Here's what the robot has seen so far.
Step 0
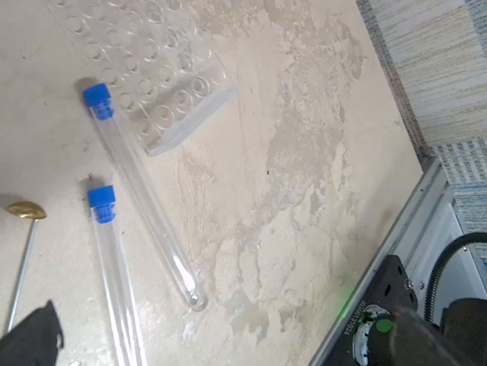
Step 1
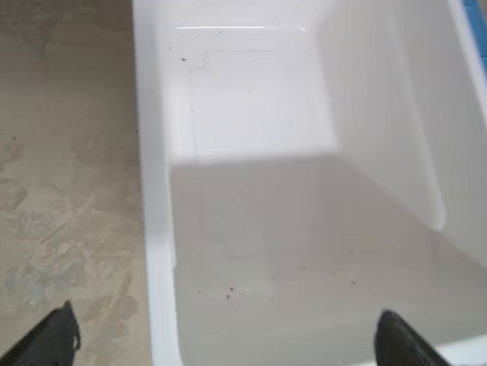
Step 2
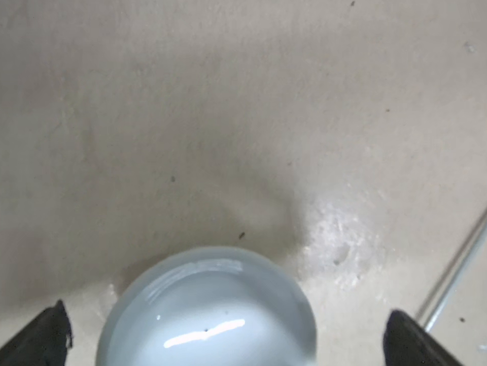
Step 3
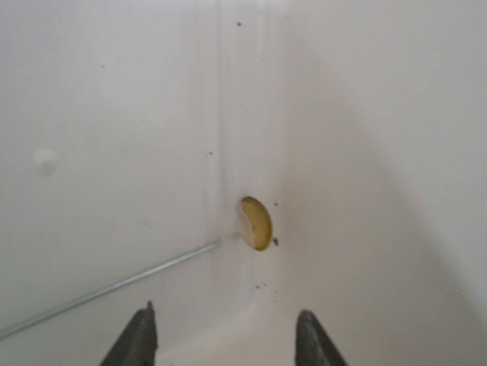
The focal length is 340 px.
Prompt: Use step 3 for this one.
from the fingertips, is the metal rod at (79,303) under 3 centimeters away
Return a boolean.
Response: false

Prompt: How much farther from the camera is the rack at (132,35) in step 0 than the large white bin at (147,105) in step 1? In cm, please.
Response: 6.8 centimeters

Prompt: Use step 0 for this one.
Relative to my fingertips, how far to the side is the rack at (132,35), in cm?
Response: left: 6.5 centimeters

